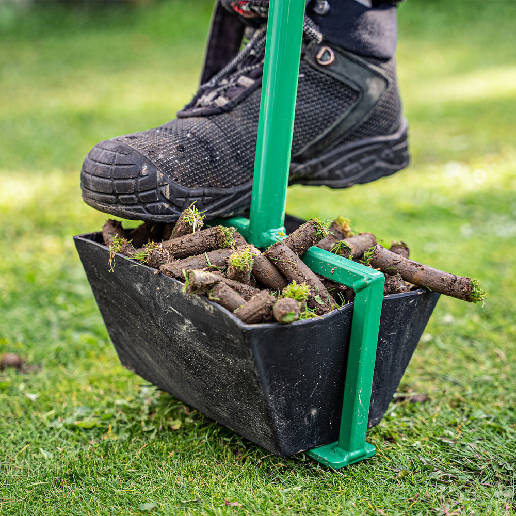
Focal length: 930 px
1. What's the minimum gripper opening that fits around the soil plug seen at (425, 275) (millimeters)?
17 mm wide.
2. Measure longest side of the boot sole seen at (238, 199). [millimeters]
275 mm.
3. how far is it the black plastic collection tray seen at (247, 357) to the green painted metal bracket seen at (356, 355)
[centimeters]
That's roughly 9.4 cm.
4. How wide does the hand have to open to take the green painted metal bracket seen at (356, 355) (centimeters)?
Looks like 2.0 cm.
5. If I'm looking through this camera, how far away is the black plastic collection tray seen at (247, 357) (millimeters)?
It's about 658 mm away.
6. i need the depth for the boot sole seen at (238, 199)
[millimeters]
I'd estimate 803 mm.
